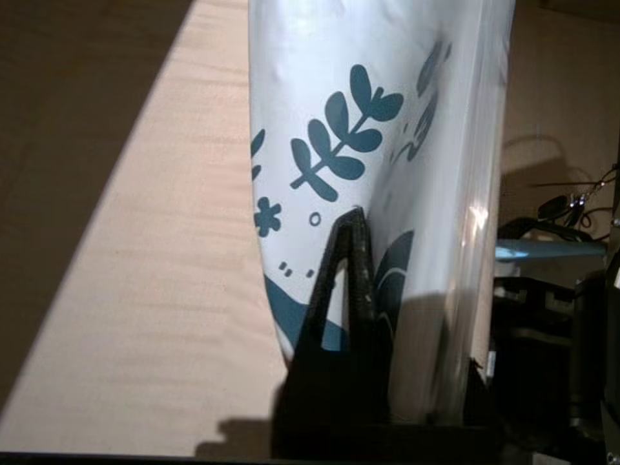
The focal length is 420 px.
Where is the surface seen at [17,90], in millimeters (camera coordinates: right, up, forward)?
(-163, 79, 244)

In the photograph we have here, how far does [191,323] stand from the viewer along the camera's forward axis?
7.67 inches

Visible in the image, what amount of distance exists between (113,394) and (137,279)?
0.167 ft

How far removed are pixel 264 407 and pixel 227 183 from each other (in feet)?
0.365

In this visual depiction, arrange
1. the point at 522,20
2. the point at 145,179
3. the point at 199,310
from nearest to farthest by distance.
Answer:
the point at 199,310 → the point at 145,179 → the point at 522,20

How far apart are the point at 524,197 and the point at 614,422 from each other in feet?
2.604

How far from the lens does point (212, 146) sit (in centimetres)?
23.1

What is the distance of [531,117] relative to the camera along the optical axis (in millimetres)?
1128

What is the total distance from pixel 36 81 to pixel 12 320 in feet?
0.450

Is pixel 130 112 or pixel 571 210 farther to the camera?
pixel 571 210

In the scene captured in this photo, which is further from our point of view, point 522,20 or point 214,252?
point 522,20

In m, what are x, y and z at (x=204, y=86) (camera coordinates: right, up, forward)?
(-0.060, 0.084, 0.246)

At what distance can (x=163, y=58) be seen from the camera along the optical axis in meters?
0.254

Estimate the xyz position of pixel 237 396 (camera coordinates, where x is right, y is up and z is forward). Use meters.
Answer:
(-0.031, -0.071, 0.183)

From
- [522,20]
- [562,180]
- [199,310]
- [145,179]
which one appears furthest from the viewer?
[522,20]

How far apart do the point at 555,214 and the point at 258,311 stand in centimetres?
46.6

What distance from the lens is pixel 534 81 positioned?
3.853ft

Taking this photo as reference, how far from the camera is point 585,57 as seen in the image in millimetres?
1217

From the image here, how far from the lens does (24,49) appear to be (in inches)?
10.06

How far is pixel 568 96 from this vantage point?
1.161 meters

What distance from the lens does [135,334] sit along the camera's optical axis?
0.193 m

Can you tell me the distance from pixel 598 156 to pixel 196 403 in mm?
1258

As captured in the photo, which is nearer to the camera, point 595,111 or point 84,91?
point 84,91
